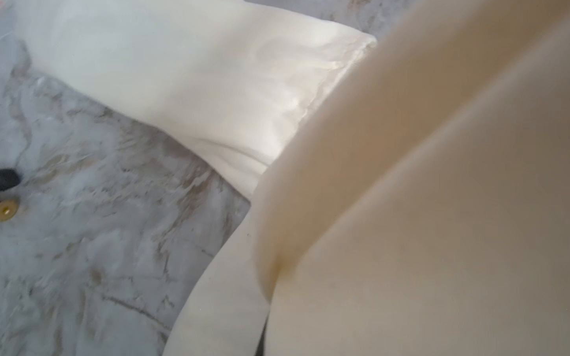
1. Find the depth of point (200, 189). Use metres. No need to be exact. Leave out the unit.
0.23
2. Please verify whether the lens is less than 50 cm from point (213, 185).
Yes
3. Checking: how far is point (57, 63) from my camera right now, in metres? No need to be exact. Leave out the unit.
0.16
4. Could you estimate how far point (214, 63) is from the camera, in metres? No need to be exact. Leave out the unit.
0.17
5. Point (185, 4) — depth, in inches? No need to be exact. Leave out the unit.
7
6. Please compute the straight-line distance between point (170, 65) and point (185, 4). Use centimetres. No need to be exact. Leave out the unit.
4
